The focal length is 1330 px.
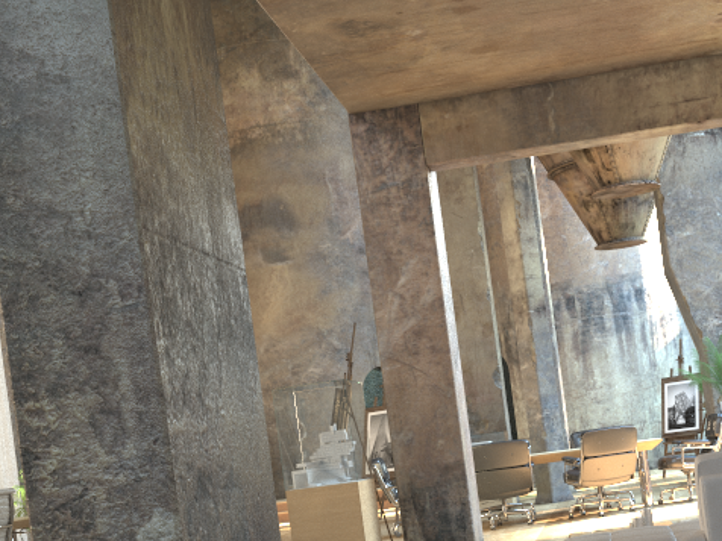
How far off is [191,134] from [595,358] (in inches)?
807

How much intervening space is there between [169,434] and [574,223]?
21.4 metres

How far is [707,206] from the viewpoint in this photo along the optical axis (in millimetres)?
17479

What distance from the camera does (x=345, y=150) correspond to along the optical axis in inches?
1035

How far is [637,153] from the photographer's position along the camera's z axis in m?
15.6

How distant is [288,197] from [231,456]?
21567 millimetres

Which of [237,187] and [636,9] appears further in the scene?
[237,187]

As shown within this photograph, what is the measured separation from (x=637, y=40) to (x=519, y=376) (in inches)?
583

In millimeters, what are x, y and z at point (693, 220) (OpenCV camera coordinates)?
(4367, -657, 17498)

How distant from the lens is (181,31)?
15.3ft

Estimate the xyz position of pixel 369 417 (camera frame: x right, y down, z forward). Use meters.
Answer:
(0.11, 1.89, 17.10)

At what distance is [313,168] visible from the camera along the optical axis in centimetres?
2598

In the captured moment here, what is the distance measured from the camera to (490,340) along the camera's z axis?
1831 cm

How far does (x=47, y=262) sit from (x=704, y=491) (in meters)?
3.18

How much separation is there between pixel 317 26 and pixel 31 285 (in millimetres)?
5788

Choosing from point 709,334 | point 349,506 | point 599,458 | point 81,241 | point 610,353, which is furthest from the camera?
point 610,353

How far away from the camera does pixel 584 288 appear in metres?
24.6

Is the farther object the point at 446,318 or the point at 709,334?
the point at 709,334

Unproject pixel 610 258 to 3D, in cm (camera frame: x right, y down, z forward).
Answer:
(461, -22, 2465)

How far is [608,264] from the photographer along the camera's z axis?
24.6m

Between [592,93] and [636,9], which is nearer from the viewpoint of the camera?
[636,9]

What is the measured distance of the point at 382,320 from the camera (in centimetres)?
1155

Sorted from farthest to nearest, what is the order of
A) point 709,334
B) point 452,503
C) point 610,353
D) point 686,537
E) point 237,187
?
point 237,187 → point 610,353 → point 709,334 → point 452,503 → point 686,537
